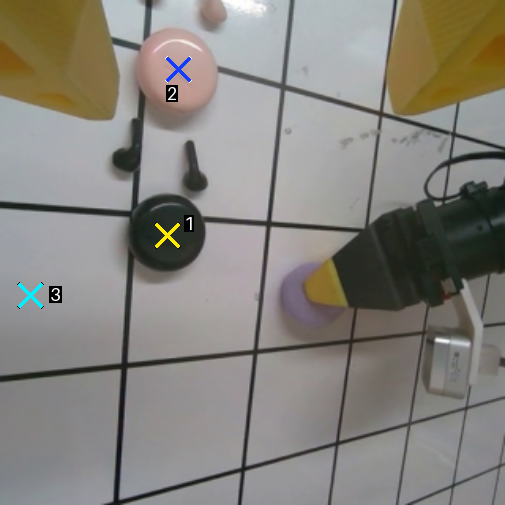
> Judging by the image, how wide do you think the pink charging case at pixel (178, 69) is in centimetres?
4.7 cm
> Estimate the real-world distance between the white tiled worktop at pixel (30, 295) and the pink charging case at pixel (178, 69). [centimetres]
15.7 cm
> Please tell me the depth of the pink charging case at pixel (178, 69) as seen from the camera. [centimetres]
24.4 cm
